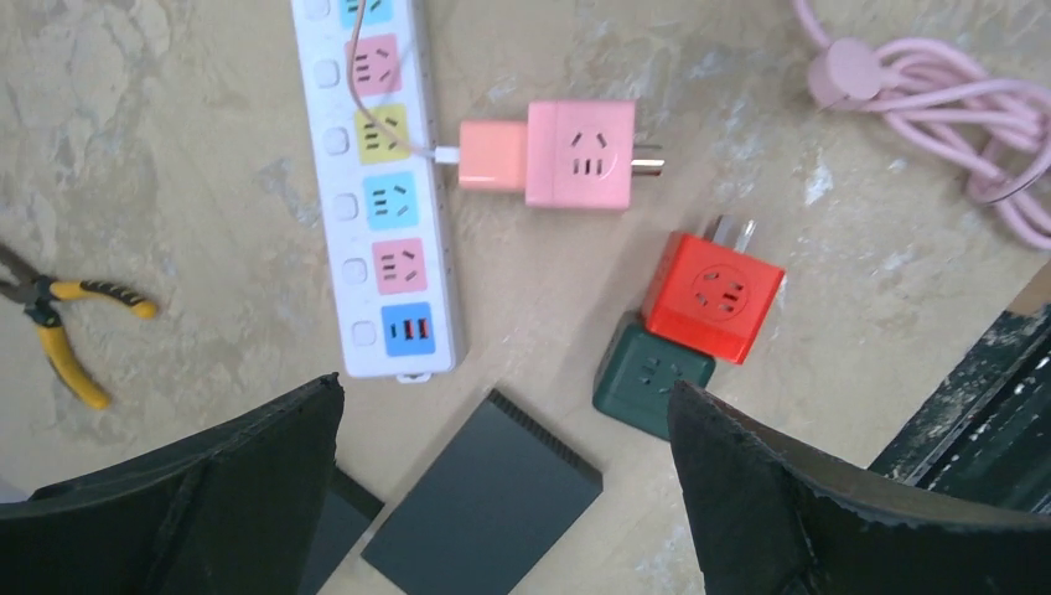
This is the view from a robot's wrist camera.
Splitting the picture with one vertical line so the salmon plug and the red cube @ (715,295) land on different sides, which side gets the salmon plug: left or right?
Left
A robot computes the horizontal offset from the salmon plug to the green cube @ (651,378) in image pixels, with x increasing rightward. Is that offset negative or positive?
Positive
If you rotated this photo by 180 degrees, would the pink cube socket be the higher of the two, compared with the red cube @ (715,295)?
No
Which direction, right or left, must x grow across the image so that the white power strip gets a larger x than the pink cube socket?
Left
